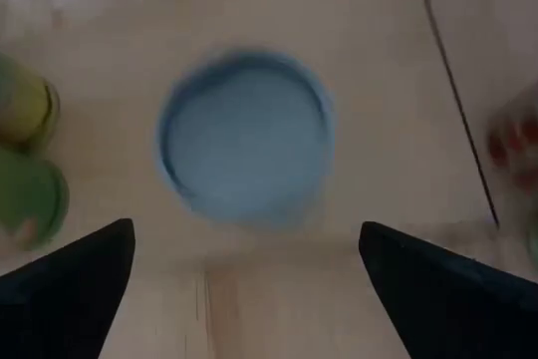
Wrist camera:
Query: How far forward, along the gripper's axis, is the can seen at 7,100 from the tips of the jaws? (Unit: inches) Round it.
Result: ~4 inches
Query: My fingers vs the can seen at 7,100: how far apart, left to right? (Unit: inches) Round it.
Result: Left by 6 inches
Query: In the image, to point at the can seen at 7,100, up or down for the end effector?
Result: Up
